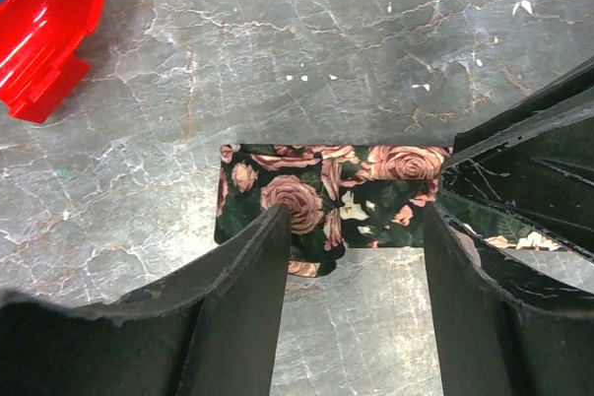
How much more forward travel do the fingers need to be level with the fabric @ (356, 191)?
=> 35 millimeters
